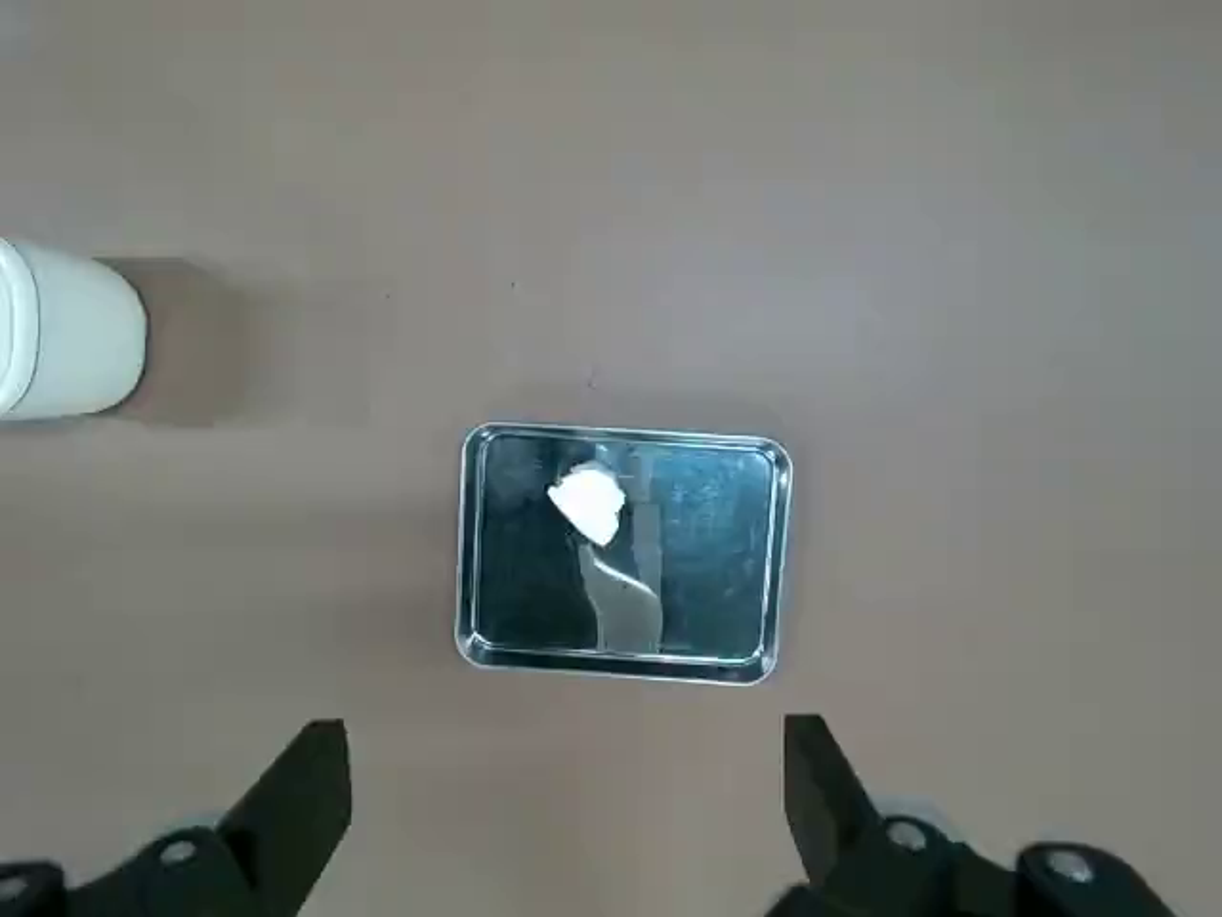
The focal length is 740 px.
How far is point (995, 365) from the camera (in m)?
0.59
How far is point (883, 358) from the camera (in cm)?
59.4
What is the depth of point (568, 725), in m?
0.63
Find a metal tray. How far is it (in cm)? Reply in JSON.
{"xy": [676, 600], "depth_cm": 61.0}
